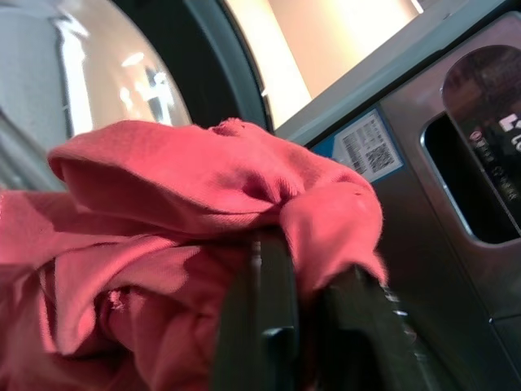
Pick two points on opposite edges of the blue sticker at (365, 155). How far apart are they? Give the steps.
Actual size ≈ 5.3 cm
Opposite edges: (346, 126), (380, 178)
Size in pixels = √((380 - 346)² + (178 - 126)²) = 62 px
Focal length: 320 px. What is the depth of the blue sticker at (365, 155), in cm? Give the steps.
Distance from the camera = focal length · actual size / size in pixels = 320 · 5.3 / 62 = 27.4 cm
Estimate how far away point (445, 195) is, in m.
0.219
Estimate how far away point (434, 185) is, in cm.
22.5
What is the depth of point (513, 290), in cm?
19.2
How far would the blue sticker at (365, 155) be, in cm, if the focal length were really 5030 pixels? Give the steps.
Distance from the camera = focal length · actual size / size in pixels = 5030 · 5.3 / 62 = 430.0 cm
